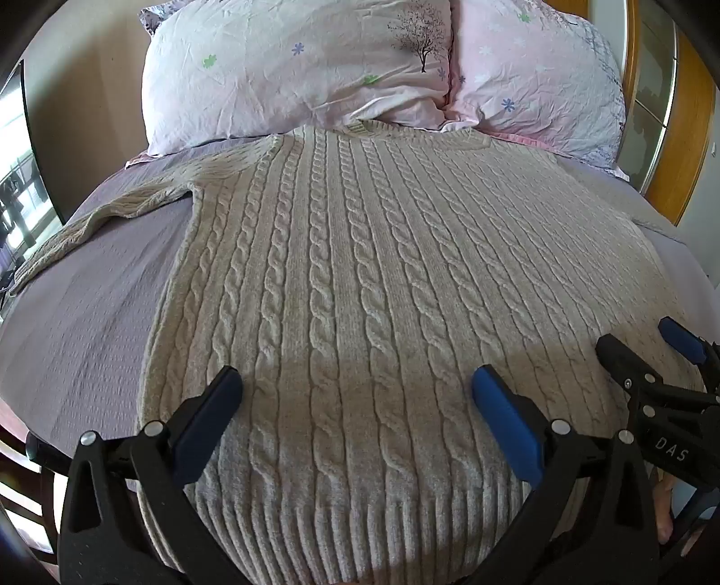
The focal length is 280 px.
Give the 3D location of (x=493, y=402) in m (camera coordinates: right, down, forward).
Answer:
(0.051, 0.040, 0.090)

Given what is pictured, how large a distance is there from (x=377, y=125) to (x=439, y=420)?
15.91 inches

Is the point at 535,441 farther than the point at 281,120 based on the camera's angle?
No

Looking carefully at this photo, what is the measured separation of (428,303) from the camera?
5.63 inches

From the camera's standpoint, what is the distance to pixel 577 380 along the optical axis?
0.108 m

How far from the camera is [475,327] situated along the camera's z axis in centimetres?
13.2

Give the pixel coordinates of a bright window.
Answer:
[17,179]

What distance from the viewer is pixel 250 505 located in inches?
3.01

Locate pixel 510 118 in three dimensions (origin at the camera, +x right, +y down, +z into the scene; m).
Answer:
(0.270, -0.315, 0.360)

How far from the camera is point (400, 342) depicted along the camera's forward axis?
12.8 cm

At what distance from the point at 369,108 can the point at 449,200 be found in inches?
9.84

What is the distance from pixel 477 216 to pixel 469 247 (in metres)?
0.046

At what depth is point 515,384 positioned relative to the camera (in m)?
0.111

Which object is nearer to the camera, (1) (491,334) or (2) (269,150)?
(1) (491,334)

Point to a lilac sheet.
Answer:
(90, 324)

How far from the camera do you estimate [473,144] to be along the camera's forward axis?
0.330 meters

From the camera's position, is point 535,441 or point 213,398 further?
point 213,398

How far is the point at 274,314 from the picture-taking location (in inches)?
5.35
